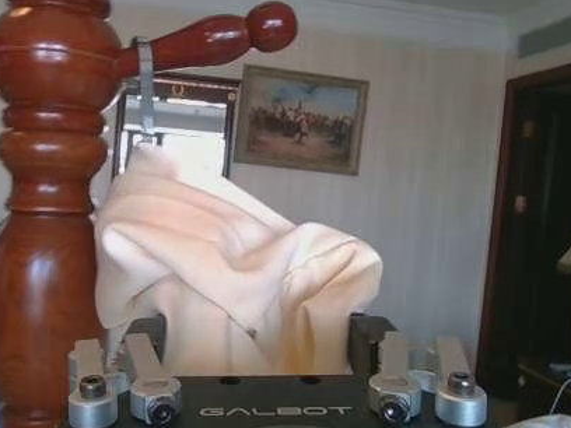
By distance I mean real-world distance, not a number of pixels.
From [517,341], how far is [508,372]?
0.679ft

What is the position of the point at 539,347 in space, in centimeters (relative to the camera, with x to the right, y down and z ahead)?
(159.7, 84.5, 367.7)

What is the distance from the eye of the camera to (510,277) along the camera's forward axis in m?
3.75

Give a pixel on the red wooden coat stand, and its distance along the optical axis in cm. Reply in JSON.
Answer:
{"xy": [52, 196], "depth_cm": 33.2}

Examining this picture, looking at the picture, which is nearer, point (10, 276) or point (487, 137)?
point (10, 276)

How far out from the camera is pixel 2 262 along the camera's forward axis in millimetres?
324

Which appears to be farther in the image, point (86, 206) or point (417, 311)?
point (417, 311)

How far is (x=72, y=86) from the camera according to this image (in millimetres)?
326

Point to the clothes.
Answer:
(227,265)

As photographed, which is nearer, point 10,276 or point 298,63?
point 10,276

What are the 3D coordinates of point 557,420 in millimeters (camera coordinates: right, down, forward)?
(822, 628, 1775)

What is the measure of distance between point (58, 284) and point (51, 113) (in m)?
0.11

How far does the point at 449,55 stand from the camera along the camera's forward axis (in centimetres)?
373.3

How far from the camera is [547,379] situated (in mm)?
2414

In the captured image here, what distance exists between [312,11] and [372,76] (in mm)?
563

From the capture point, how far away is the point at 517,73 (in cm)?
370.8

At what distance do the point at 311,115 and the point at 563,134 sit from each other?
157.2 centimetres

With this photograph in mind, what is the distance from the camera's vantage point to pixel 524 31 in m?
3.66

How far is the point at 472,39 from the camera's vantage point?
148.05 inches
